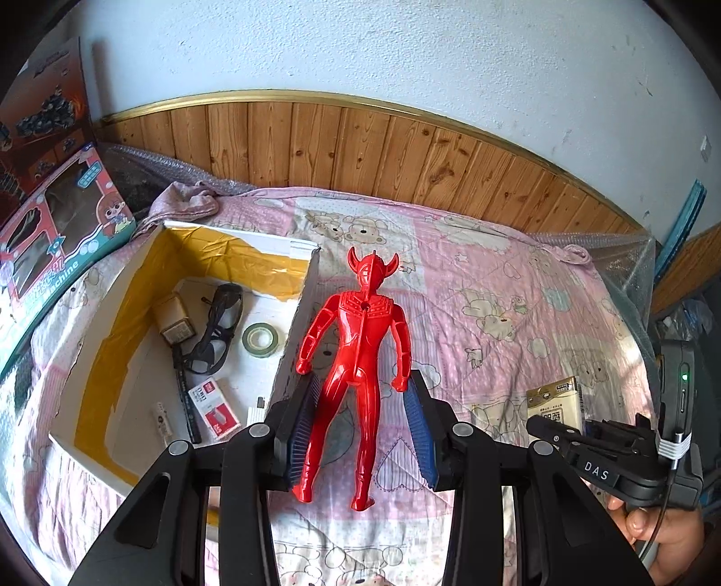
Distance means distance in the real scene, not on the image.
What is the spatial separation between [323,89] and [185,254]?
0.377 meters

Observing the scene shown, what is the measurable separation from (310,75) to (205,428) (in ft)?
1.898

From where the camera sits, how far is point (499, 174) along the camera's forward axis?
514mm

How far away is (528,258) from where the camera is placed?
0.601 metres

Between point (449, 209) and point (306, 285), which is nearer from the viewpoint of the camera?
point (306, 285)

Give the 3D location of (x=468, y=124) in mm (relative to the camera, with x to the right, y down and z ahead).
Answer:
(216, -362, 437)

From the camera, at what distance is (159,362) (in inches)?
11.79

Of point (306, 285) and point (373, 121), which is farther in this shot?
point (373, 121)

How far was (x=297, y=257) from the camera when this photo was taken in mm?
322

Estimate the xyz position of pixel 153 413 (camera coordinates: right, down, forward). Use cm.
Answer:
(-26.2, 13.7, 25.8)

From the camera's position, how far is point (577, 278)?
607 mm

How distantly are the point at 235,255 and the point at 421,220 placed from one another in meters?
0.411

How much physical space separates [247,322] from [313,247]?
151 millimetres

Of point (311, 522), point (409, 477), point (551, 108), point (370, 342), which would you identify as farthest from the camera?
point (551, 108)

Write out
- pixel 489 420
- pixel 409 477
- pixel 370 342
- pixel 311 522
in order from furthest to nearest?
1. pixel 489 420
2. pixel 409 477
3. pixel 311 522
4. pixel 370 342

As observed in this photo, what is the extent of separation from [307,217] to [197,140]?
31.2cm

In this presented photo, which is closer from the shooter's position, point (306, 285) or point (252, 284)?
point (306, 285)

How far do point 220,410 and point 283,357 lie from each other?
138 mm

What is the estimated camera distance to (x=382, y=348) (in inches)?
15.05

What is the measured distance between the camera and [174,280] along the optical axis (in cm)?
35.0

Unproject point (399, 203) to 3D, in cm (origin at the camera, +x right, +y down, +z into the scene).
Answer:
(8.6, -22.7, 58.2)

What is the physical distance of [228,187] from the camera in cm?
52.5

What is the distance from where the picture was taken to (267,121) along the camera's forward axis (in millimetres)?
429
